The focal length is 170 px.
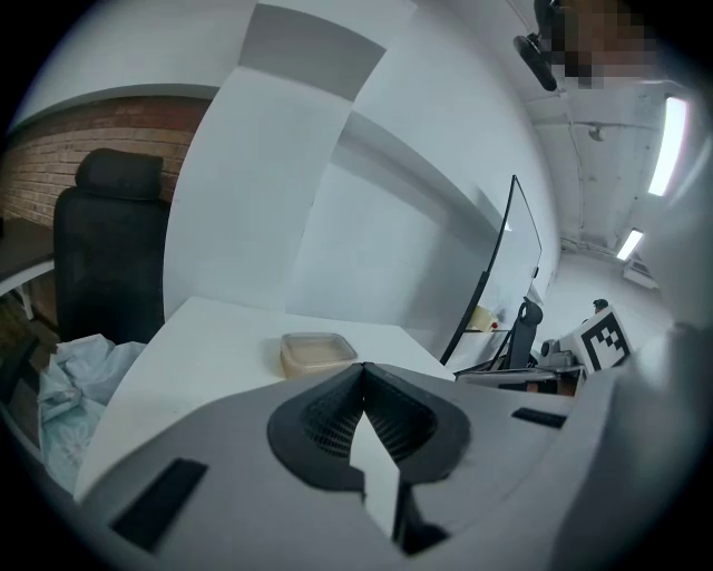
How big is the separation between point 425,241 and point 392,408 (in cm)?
90.2

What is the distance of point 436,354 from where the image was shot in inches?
49.57

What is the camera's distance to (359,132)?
0.513m

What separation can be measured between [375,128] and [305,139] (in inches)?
10.73

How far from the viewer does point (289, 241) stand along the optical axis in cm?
44.6

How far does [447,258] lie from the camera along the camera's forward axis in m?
0.961

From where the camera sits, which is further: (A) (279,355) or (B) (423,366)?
(B) (423,366)

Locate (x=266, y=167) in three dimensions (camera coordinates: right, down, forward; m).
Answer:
(-0.239, -0.305, 0.360)

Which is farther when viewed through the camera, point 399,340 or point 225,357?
point 399,340

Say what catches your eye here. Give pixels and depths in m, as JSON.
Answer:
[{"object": "tan container", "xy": [316, 352], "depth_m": 0.314}]

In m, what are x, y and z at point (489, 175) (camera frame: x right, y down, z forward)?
(0.768, -0.629, 0.729)

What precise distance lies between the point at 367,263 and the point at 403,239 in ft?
0.744

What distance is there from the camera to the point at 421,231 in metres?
0.824

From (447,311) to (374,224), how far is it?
0.845 meters

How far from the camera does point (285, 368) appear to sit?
0.283 metres

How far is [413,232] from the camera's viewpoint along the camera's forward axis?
80.7cm

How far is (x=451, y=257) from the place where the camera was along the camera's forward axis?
976 millimetres

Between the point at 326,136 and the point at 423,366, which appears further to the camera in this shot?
the point at 423,366
